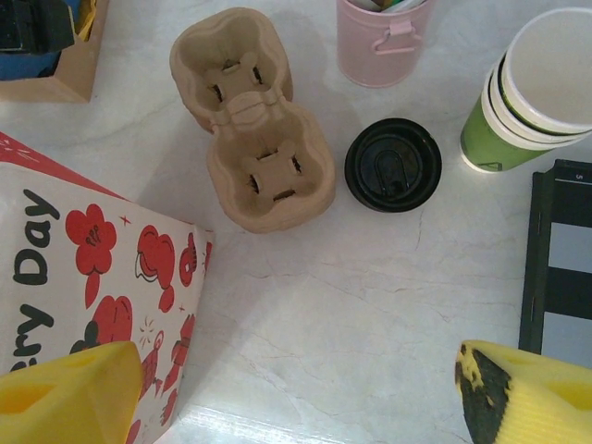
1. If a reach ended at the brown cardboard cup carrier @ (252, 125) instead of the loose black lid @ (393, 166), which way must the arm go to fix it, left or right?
right
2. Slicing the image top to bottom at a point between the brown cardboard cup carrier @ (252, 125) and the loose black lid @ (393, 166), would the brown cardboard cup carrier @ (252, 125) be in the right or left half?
left
